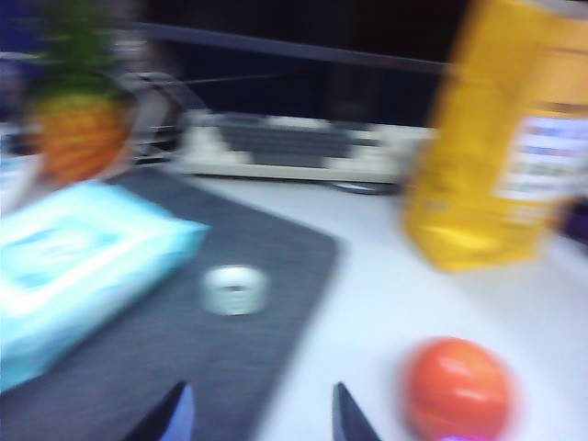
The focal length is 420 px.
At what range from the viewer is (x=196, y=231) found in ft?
1.29

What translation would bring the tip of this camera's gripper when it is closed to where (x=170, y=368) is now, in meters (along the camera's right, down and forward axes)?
(-0.082, 0.065, 0.197)

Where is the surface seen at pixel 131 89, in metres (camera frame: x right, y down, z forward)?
(-0.209, -0.163, 0.516)

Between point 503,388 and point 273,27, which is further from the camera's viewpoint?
point 273,27

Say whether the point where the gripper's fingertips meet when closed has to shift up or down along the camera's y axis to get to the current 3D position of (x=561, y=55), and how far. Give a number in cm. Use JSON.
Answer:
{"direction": "up", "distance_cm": 16.8}

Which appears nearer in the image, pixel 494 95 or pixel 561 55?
pixel 561 55

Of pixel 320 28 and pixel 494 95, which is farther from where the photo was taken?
pixel 320 28

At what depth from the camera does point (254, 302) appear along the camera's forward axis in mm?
349

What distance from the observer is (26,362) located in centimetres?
26.0

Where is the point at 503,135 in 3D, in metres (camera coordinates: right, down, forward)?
(0.182, -0.078, 0.378)

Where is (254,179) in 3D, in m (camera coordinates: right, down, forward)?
(-0.067, -0.060, 0.591)

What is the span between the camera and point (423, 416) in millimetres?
274

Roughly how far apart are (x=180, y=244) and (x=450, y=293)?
0.28 m

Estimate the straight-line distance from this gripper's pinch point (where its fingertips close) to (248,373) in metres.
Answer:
0.22

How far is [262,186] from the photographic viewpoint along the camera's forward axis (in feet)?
1.89

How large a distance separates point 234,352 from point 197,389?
39 mm

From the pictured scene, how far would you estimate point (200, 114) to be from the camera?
623mm

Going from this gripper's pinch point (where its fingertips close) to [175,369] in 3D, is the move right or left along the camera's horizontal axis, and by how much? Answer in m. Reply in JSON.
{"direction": "left", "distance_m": 0.079}

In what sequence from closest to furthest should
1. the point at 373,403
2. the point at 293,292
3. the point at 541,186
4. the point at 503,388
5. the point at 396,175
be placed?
the point at 503,388
the point at 373,403
the point at 293,292
the point at 541,186
the point at 396,175

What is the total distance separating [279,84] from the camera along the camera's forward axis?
0.64 meters

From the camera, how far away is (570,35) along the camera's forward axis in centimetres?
31.9

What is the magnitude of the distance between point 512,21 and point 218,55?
0.39m

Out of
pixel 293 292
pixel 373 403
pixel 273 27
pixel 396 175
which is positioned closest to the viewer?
pixel 373 403

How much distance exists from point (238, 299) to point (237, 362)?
53 mm

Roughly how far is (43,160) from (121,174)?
8.0 centimetres

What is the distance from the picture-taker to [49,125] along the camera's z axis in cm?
43.9

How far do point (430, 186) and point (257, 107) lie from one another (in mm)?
318
